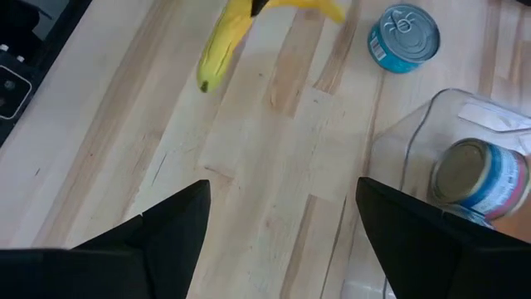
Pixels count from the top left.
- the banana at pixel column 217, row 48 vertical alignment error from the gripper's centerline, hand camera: up 0.055 meters
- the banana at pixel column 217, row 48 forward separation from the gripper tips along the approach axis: 0.151 meters
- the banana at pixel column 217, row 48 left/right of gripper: left
